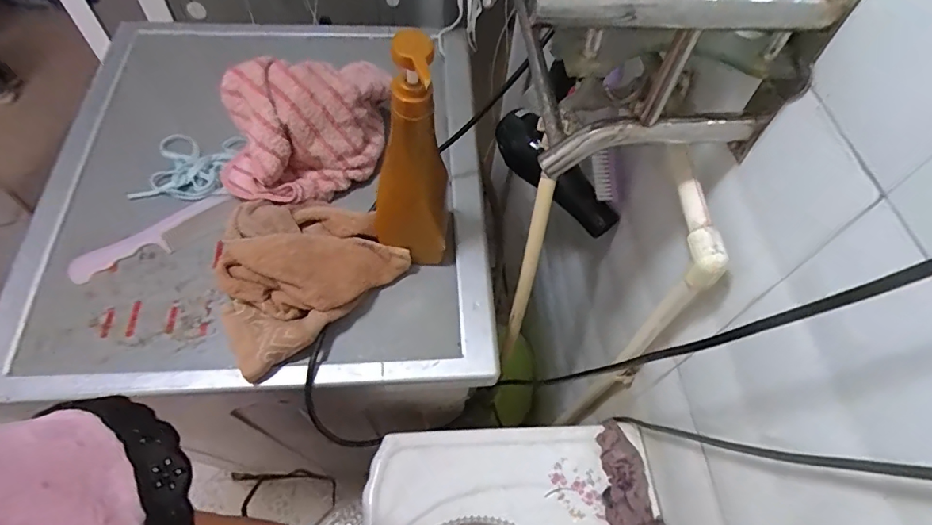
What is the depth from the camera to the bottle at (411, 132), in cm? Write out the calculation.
Edges: (414, 28), (414, 262)
Physical size across the view: about 23.7 cm
Apparent size = 262 - 28 = 234 px
Focal length: about 490 px
Depth = focal length * physical size / apparent size = 490 * 23.7 / 234 = 49.6 cm
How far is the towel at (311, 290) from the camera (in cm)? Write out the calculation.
Edges: (241, 375), (407, 249)
Physical size across the view: about 23.8 cm
Apparent size = sqrt((407 - 241)^2 + (375 - 249)^2) = 208 px
Depth = focal length * physical size / apparent size = 490 * 23.8 / 208 = 56.1 cm
